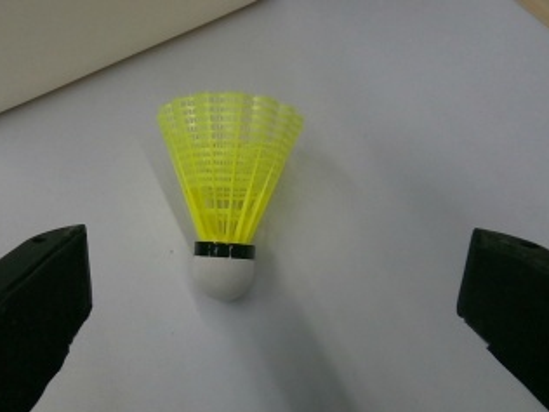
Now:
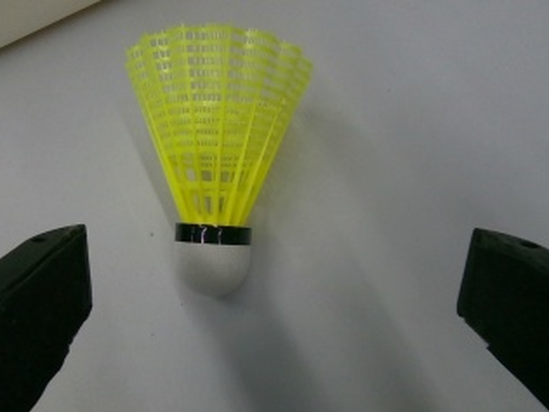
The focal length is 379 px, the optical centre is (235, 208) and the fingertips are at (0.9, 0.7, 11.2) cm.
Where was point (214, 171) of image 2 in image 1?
[227, 200]
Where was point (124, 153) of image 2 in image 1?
[147, 185]
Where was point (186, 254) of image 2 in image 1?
[203, 266]
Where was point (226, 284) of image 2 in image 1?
[235, 291]
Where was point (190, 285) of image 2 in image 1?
[205, 292]
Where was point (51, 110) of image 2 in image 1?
[85, 147]
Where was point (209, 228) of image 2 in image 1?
[222, 245]
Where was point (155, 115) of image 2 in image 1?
[181, 157]
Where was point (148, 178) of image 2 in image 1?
[168, 205]
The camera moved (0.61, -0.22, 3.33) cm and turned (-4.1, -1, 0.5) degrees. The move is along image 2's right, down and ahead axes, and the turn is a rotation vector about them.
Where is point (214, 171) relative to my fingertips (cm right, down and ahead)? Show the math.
Same point in image 1: (227, 200)
Lens distortion: small
With the camera's turn undone = (227, 200) rotated by (4.1, 1, -0.5) degrees = (233, 173)
Shift in x = 233 - 214 = 19 px
Pixels from centre = 233 - 235 = -2 px
Depth = (focal length · move right - pixels from centre · move ahead) / shift = (379 · 0.61 - (-2) · 3.33) / 19 = (231.19 - (-6.66)) / 19 = 237.85 / 19 = 12.5 cm
Right of the camera = (x - centre x) · depth / focal length = (214 - 235) · 12.5 / 379 = -0.7 cm
Down from the camera = (y - centre y) · depth / focal length = (171 - 208) · 12.5 / 379 = -1.2 cm
From the fingertips = (right, down, depth) - fingertips = (-0.7, -1.2, 12.5) - (0.9, 0.7, 11.2) = (-1.6, -1.9, 1.3) cm
Between the fingers? no
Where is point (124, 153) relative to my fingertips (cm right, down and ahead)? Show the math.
Same point in image 1: (147, 185)
Lens distortion: small
With the camera's turn undone = (147, 185) rotated by (4.1, 1, -0.5) degrees = (153, 159)
Shift in x = 153 - 124 = 29 px
Pixels from centre = 153 - 235 = -82 px
Depth = (focal length · move right - pixels from centre · move ahead) / shift = (379 · 0.61 - (-82) · 3.33) / 29 = (231.19 - (-273.06)) / 29 = 504.25 / 29 = 17.4 cm
Right of the camera = (x - centre x) · depth / focal length = (124 - 235) · 17.4 / 379 = -5.1 cm
Down from the camera = (y - centre y) · depth / focal length = (153 - 208) · 17.4 / 379 = -2.5 cm
From the fingertips = (right, down, depth) - fingertips = (-5.1, -2.5, 17.4) - (0.9, 0.7, 11.2) = (-6.0, -3.2, 6.2) cm
Between the fingers? no
